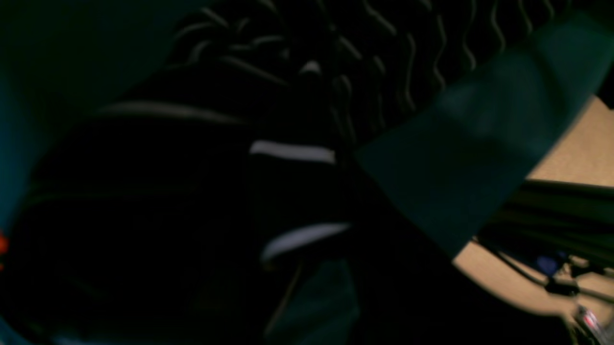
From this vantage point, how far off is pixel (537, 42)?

21.7 cm

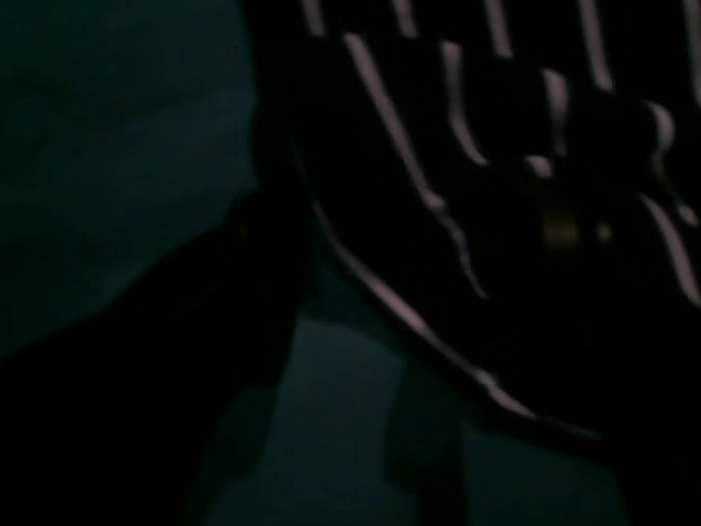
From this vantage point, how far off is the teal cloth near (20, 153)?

12.5 cm

